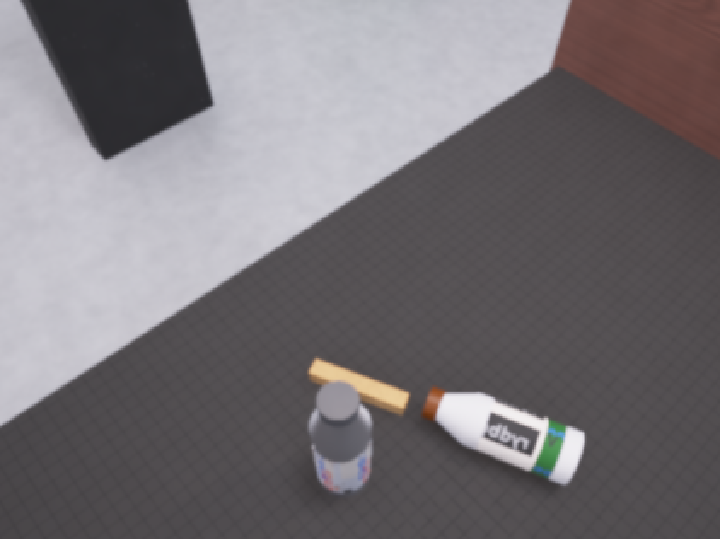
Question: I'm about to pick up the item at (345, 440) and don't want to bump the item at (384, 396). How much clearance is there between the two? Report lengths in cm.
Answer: 4.8

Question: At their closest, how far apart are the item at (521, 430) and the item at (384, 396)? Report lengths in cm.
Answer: 1.9

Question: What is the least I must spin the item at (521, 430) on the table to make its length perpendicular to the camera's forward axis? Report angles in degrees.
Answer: 24

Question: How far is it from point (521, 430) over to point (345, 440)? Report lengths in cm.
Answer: 16.9

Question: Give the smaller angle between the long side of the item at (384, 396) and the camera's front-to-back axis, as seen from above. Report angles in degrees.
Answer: 67

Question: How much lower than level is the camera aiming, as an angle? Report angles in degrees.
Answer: 52

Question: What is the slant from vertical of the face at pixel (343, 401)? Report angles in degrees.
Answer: 90

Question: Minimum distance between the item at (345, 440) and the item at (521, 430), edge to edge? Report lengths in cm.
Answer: 6.0

